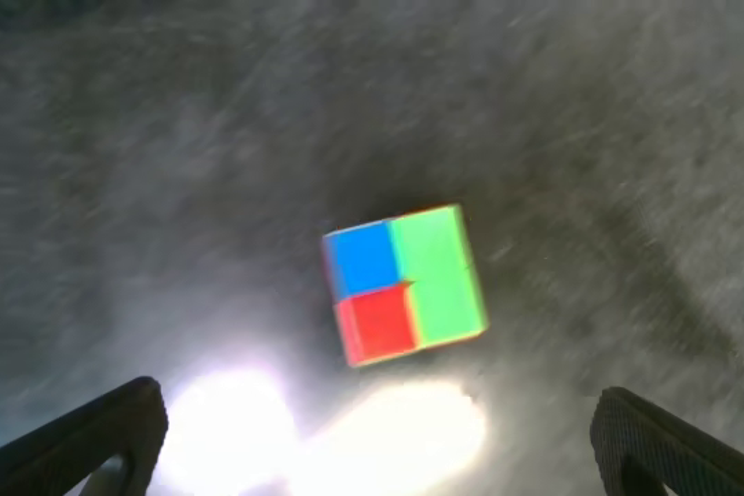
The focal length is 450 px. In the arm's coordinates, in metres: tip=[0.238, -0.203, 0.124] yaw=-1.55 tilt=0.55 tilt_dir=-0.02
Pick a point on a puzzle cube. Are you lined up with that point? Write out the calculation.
Puzzle cube: at (398, 259)
Spot straight below the gripper: (375, 340)
Error right in the image ≈ 0.009 m
Error up in the image ≈ 0.033 m
Image right, in the arm's axes = (cos(yaw), sin(yaw)) = (cos(-1.55), sin(-1.55)) = (0.021, -1.000)
Image up, in the arm's axes = (-sin(yaw), cos(yaw)) = (1.000, 0.021)
Move = error right × image right + error up × image up = 0.009 × (0.021, -1.000) + 0.033 × (1.000, 0.021) = (0.033, -0.008) m
Target = tip + move = (0.238, -0.203) + (0.033, -0.008) = (0.271, -0.211) m
Distance to move = √(0.033² + (-0.008)²) = 0.034 m
Lined up (within 0.02 m)? 0.034 ≥ 0.02, so no
